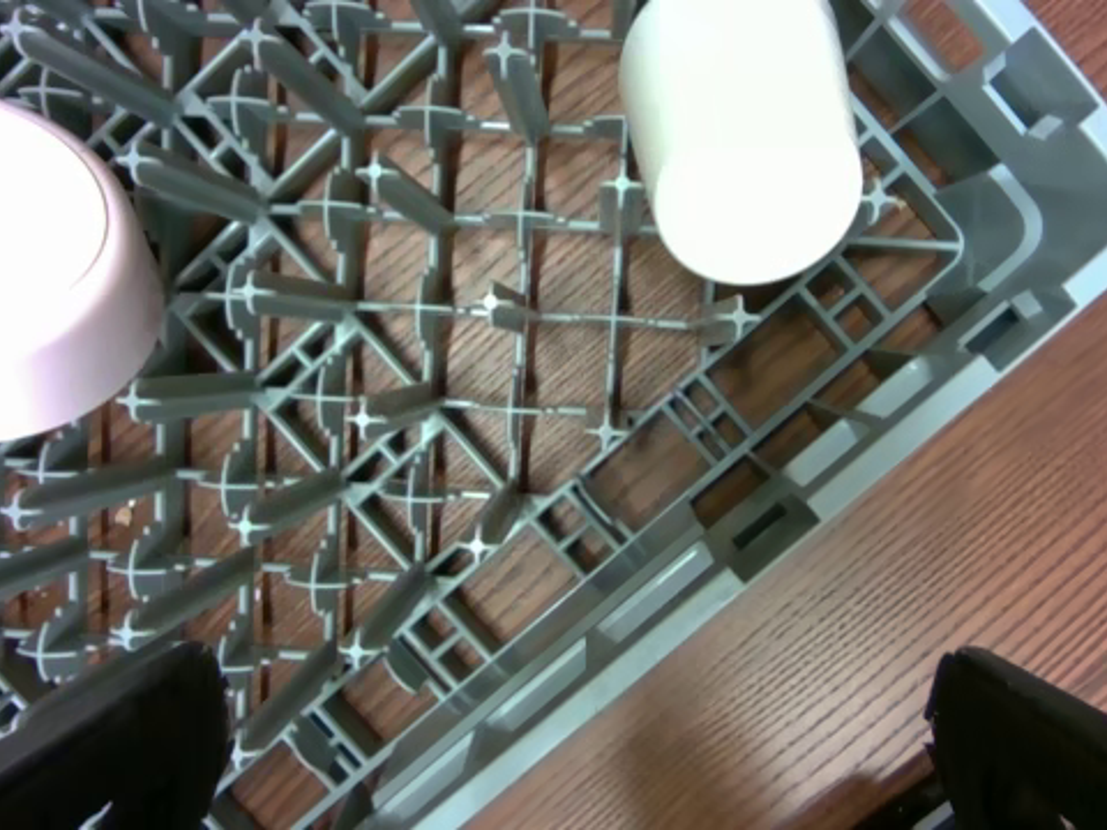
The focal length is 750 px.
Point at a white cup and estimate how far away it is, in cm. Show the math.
Pixel: (736, 100)
Edges: (635, 153), (851, 119)
Size in the image = sqrt((851 - 635)**2 + (153 - 119)**2) = 219 px
True size ~ 6.1 cm
Depth = focal length * true size / size in the image = 750 * 6.1 / 219 = 20.9 cm
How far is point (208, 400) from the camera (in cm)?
27.2
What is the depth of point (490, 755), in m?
0.24
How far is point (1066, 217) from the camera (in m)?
0.23
